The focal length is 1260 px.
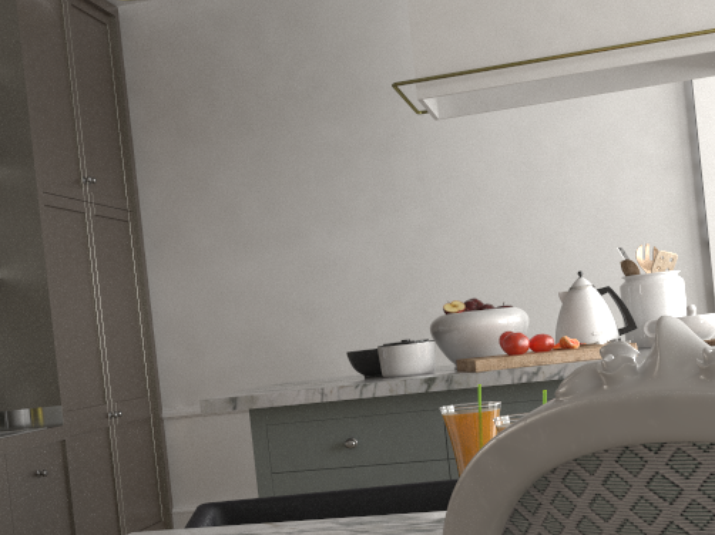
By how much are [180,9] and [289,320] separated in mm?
1405

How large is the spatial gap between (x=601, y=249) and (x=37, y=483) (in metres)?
2.36

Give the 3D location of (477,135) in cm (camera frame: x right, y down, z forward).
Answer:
(47, -52, 517)

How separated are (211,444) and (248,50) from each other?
1667 millimetres

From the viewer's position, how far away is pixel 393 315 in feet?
17.1

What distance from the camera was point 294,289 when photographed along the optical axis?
5278 millimetres

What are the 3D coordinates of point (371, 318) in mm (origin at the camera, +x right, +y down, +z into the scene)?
(53, 208, 5219)

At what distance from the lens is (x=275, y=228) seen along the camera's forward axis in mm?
5302

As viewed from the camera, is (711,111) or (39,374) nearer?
(39,374)

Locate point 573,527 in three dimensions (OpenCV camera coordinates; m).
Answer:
(0.09, 0.11, 0.53)

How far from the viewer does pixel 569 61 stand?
3.54 m

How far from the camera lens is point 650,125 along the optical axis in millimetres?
5052

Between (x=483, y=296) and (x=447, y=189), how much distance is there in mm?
452

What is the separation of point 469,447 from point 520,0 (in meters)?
2.32

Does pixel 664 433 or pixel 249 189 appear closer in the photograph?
pixel 664 433

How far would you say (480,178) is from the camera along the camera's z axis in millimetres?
5157

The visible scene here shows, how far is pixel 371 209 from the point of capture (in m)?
5.23

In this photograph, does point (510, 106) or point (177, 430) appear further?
point (177, 430)

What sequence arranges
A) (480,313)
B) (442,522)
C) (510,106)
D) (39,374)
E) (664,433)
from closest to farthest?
(664,433) < (442,522) < (480,313) < (510,106) < (39,374)

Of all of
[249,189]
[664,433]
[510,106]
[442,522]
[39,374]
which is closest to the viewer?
[664,433]

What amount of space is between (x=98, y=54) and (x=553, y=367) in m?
2.84

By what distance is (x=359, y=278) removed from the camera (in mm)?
5230

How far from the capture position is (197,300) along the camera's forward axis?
17.6 feet
